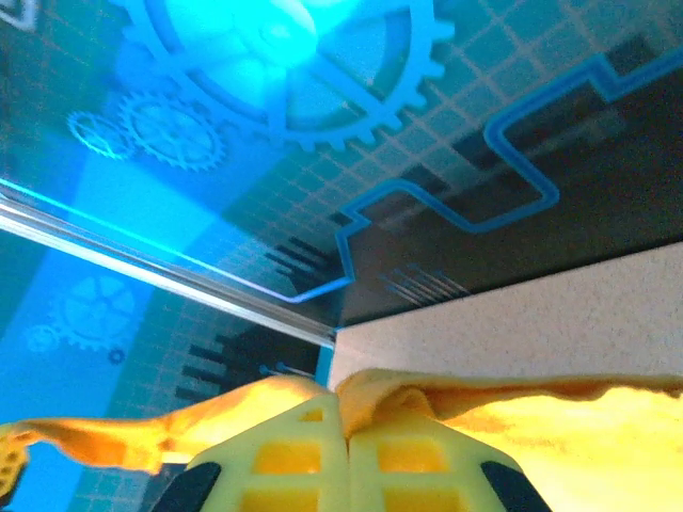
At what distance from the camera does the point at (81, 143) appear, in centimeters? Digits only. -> 53.4
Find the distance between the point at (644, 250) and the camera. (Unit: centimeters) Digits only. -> 51.9
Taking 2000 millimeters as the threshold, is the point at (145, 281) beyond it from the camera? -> No.
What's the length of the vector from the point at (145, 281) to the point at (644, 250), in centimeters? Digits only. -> 83.0
